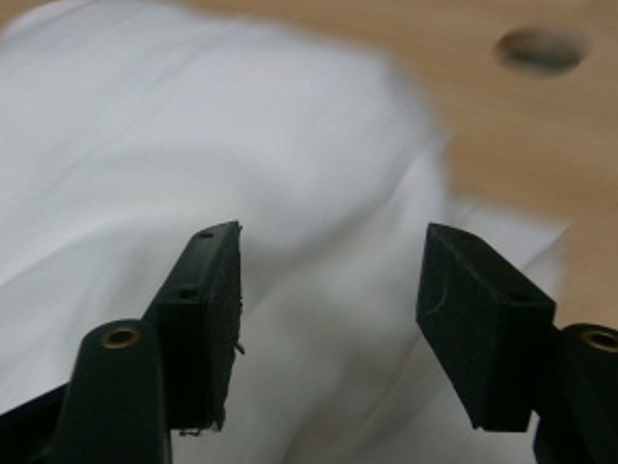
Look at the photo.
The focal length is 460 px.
the cloth seen at (133, 146) depth from viewpoint:
9.6 inches.
which nearer the spot at pixel (271, 290) vs the spot at pixel (125, 346):
The spot at pixel (125, 346).
camera depth of the spot at pixel (30, 412):
2.4 inches.
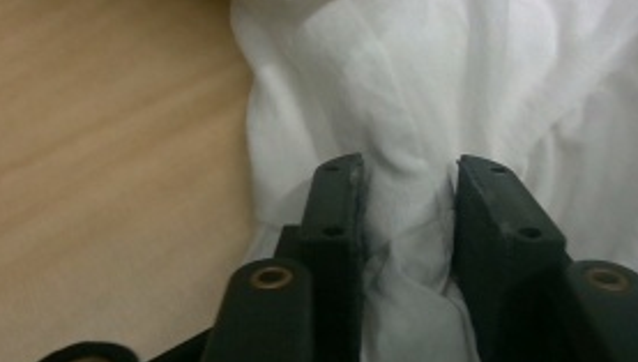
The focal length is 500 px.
the white garment seen at (623, 81) depth from viewpoint:
4.9 inches.
which nearer the spot at pixel (270, 24) vs the spot at pixel (477, 310):
The spot at pixel (477, 310).
camera depth of the spot at pixel (109, 114):
5.7 inches.
